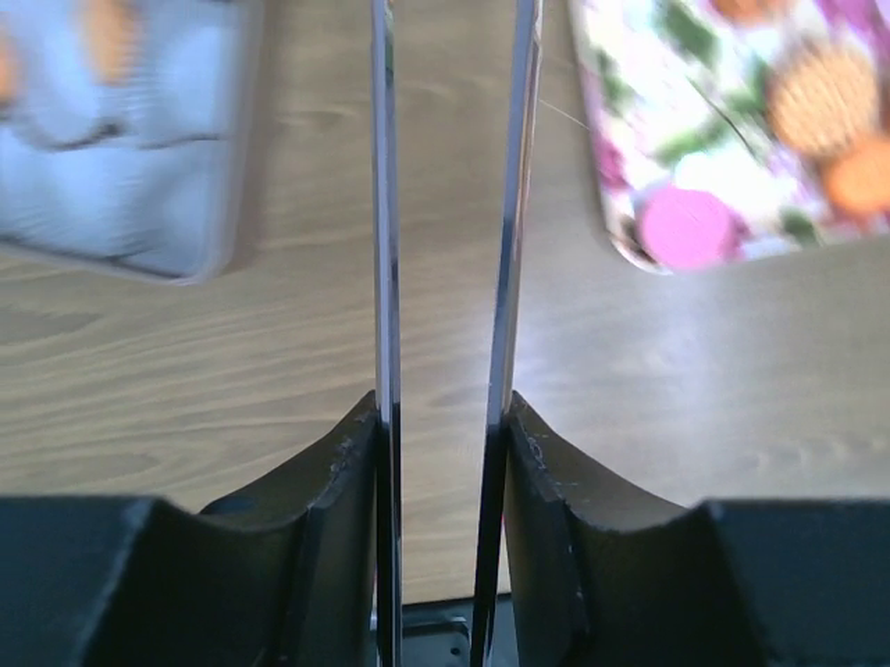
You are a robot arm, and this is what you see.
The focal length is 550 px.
If the pink cookie were pushed directly toward the centre of the photo, which way would it move in the image, right or left? left
Is the gripper's right side, from the camera's view, the side facing the pink cookie? yes
